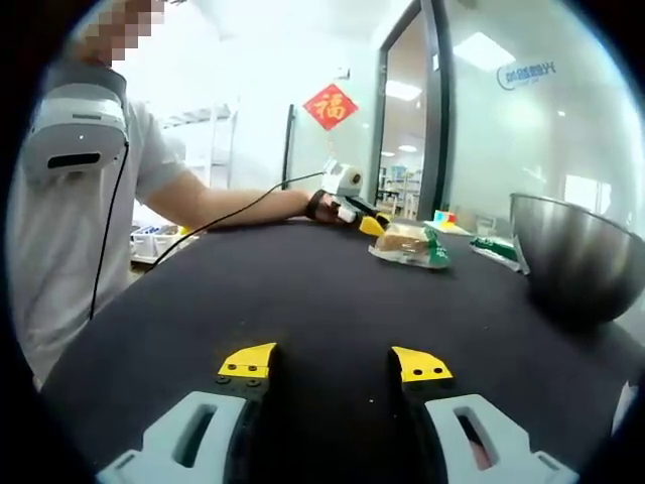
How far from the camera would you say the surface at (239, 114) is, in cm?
About 156.6 cm
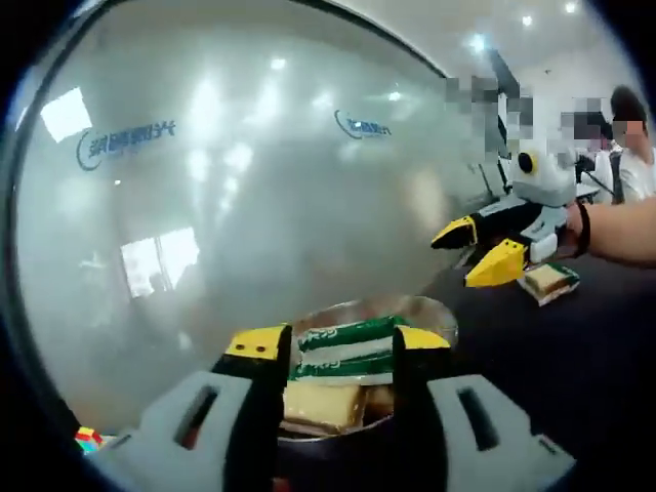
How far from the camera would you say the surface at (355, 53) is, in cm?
About 70.1 cm
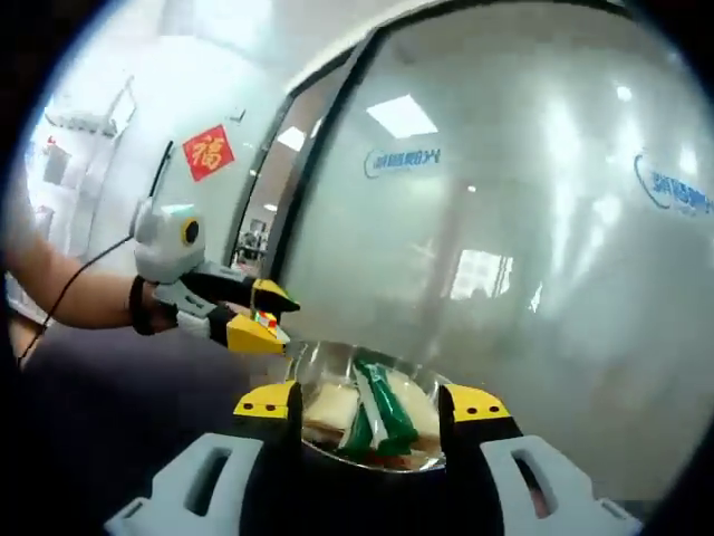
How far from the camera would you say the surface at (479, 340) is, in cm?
About 33.9 cm
